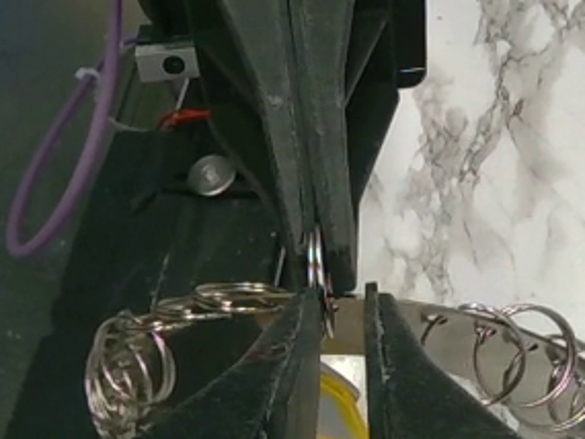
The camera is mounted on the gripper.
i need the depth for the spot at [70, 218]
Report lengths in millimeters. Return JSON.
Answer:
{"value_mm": 511}
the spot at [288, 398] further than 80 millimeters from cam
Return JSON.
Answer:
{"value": true}
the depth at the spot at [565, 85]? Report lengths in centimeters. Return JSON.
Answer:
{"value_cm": 48.2}
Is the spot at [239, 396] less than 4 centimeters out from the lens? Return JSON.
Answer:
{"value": false}
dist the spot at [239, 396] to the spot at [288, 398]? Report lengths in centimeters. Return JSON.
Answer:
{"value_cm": 0.7}
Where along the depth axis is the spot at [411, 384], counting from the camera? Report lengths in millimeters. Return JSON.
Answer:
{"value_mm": 99}
